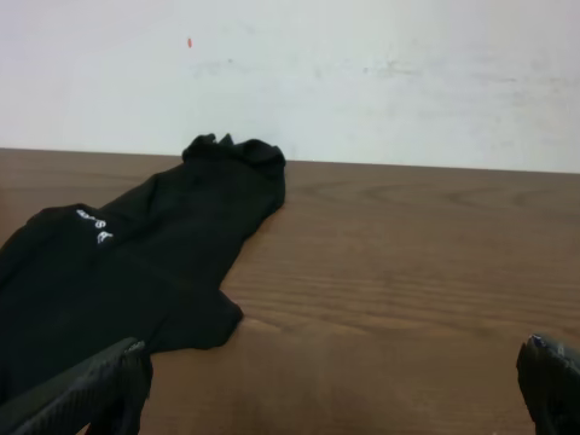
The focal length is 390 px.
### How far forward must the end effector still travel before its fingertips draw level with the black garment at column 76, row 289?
The forward distance from the fingertips along the gripper's pointing direction to the black garment at column 76, row 289 is 19.9 centimeters.

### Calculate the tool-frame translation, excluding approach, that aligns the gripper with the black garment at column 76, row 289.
The in-plane displacement from the gripper axis to the black garment at column 76, row 289 amounts to 22.1 centimeters to the left and 12.7 centimeters down.

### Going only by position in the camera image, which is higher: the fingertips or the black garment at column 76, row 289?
In the camera image, the black garment at column 76, row 289 appears higher than the fingertips.

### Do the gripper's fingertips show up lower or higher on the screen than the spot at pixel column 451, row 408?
In the image, the gripper's fingertips appear higher than the spot at pixel column 451, row 408.

